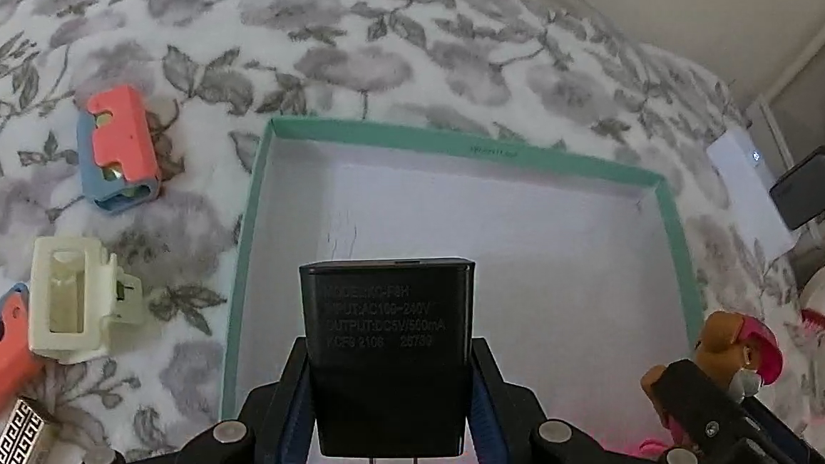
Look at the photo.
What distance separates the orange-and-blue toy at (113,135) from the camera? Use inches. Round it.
7
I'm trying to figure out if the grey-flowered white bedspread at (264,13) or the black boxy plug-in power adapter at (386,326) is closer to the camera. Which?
black boxy plug-in power adapter
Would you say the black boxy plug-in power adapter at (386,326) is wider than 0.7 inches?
yes
